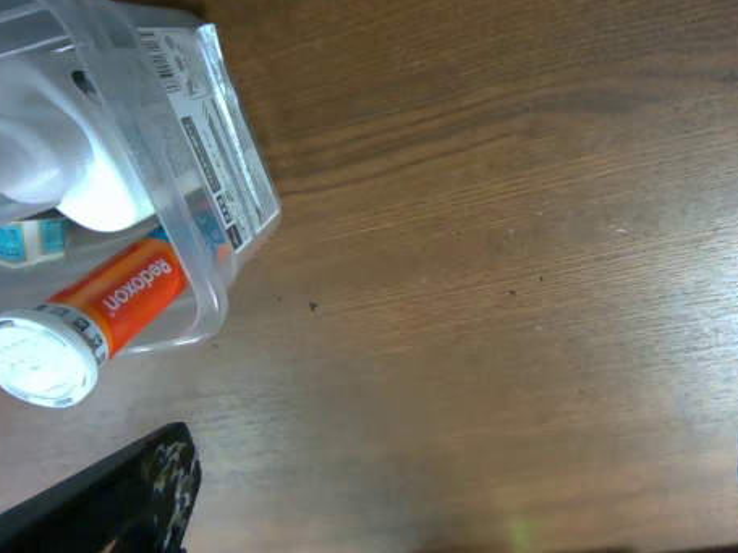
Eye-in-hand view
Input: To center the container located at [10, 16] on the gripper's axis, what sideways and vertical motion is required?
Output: Go 141 millimetres left and 73 millimetres up.
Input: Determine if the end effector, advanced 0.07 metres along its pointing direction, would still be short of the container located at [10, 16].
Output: yep
